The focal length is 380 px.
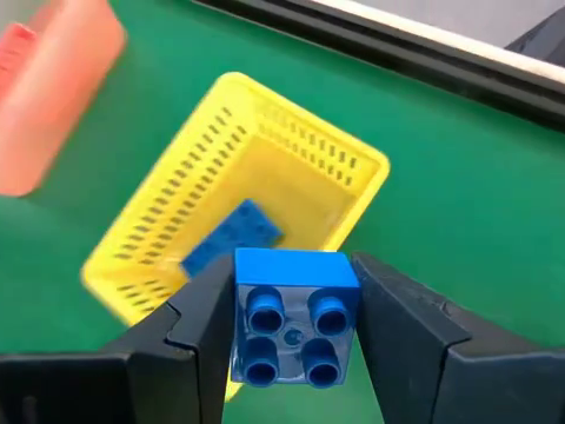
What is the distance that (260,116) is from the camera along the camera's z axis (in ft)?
0.826

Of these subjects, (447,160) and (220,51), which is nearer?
(447,160)

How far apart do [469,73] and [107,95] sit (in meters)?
0.279

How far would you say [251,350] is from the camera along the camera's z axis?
9.5cm

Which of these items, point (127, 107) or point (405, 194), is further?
point (127, 107)

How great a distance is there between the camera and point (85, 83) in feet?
1.005

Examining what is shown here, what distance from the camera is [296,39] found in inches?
11.81

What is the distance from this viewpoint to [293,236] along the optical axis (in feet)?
0.860

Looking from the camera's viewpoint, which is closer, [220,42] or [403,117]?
[403,117]

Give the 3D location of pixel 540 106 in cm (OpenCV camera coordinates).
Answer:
(16.1, -6.6, 24.5)

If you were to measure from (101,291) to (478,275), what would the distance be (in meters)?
0.226

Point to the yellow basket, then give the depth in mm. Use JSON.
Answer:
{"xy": [232, 212], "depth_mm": 249}

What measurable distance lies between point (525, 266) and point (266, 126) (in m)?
0.184

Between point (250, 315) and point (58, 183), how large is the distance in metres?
0.288

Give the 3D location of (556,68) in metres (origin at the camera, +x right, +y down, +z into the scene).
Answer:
(0.174, -0.091, 0.251)

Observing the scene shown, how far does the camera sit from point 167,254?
0.880 ft

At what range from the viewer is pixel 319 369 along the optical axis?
9.9 cm

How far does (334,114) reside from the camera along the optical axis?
0.920 feet

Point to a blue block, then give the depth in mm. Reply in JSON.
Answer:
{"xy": [292, 318], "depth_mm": 96}
